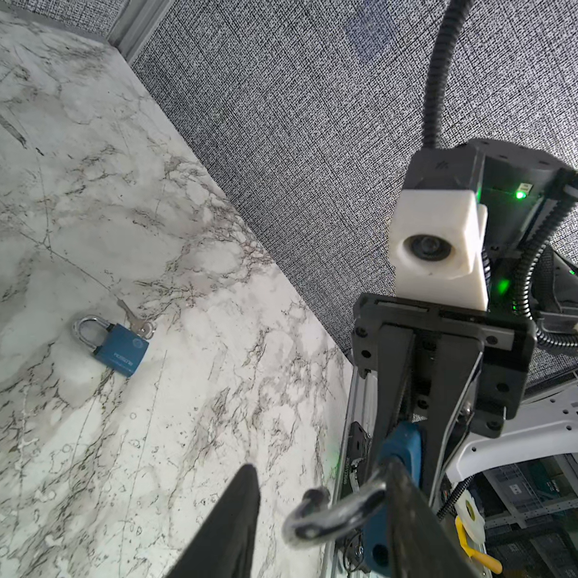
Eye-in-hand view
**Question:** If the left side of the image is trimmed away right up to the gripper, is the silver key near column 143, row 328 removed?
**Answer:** yes

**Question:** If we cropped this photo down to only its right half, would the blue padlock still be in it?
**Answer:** no

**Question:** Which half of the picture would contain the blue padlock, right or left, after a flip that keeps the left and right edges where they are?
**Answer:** left

